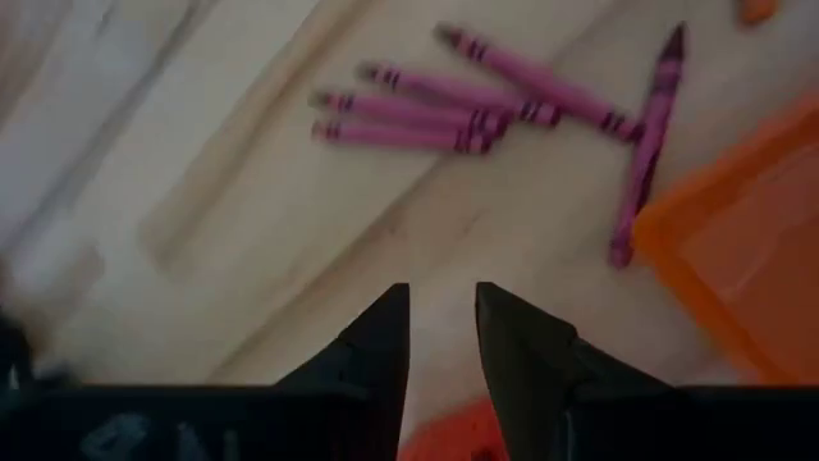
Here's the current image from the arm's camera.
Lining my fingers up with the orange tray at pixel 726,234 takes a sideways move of 11.1 cm to the right.
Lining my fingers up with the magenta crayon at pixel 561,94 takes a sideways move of 4.9 cm to the right.
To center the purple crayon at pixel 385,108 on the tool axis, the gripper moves 2.2 cm to the left and 4.5 cm up.
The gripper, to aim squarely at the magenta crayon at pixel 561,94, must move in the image up.
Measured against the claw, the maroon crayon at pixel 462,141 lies right.
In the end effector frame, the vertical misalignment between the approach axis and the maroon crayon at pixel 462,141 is 3.2 cm up.
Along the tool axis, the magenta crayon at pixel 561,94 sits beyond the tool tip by 7.8 cm.
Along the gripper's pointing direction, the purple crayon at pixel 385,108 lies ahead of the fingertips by 9.5 cm.
